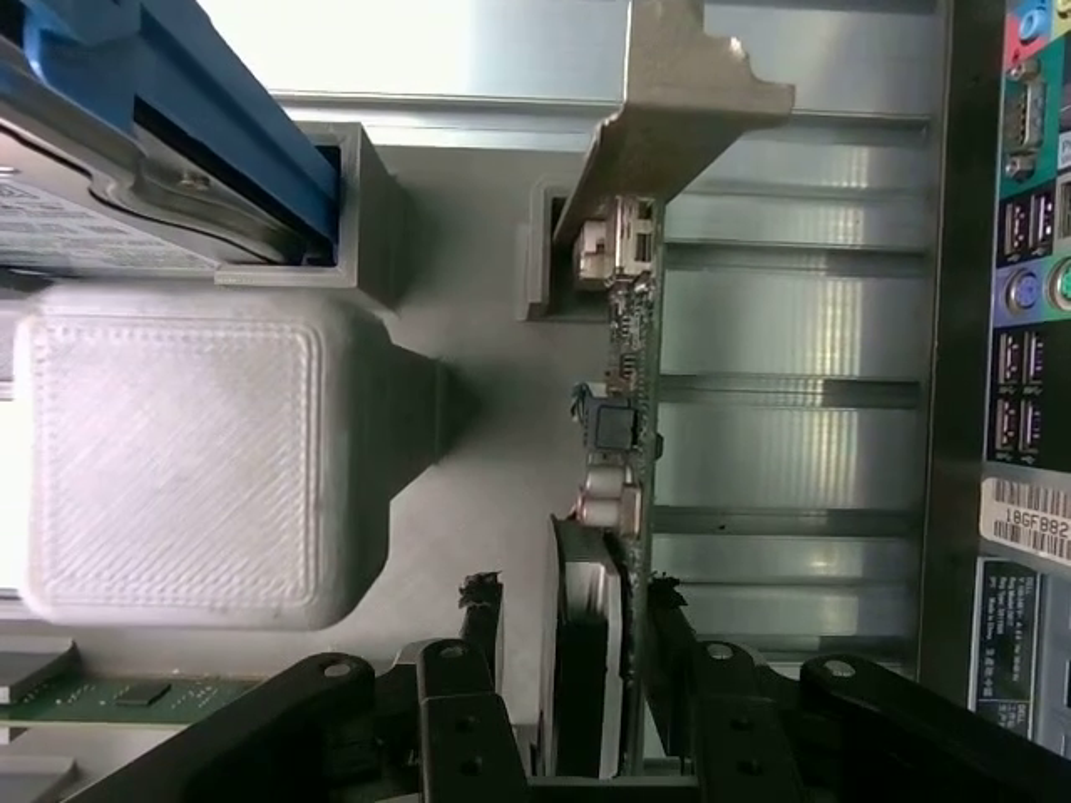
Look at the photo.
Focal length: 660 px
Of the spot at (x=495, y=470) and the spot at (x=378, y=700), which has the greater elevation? The spot at (x=378, y=700).
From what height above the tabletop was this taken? 19.4 cm.
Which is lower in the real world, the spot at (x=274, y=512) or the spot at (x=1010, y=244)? The spot at (x=1010, y=244).
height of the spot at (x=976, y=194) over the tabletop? 1.7 cm.
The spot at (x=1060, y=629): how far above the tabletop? 2.2 cm.
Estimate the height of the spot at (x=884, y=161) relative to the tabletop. 0.0 cm.
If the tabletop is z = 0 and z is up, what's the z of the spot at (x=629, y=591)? 7.6 cm.
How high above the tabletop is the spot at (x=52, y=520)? 14.1 cm.
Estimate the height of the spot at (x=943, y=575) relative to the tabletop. 1.5 cm.
